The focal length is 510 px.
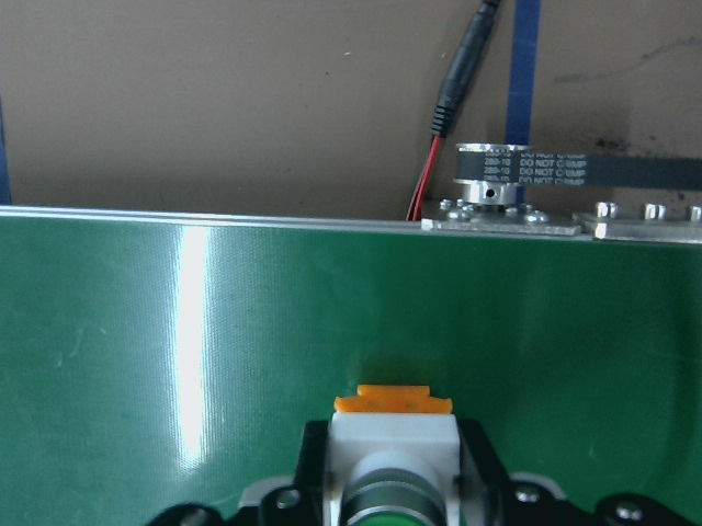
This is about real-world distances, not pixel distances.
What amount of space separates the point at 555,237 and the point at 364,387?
80 mm

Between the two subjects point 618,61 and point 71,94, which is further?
point 71,94

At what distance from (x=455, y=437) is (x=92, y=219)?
140mm

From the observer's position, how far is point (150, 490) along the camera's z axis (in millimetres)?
195

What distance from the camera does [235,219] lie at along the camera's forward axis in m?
0.173

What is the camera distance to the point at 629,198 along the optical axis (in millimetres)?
215

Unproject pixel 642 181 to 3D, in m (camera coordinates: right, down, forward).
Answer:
(0.092, -0.026, 0.162)

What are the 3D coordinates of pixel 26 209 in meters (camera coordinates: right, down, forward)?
(-0.118, -0.019, 0.182)

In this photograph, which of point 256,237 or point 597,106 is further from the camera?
point 597,106

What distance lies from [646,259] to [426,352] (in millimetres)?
75

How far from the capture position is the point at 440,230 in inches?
6.35

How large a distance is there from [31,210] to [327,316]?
0.112 metres

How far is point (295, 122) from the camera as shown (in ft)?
0.740

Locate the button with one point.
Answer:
(392, 518)

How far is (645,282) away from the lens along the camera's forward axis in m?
0.159

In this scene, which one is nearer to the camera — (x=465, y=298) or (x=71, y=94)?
(x=465, y=298)

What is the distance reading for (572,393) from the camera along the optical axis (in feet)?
0.560

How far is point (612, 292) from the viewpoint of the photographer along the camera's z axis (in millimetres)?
161
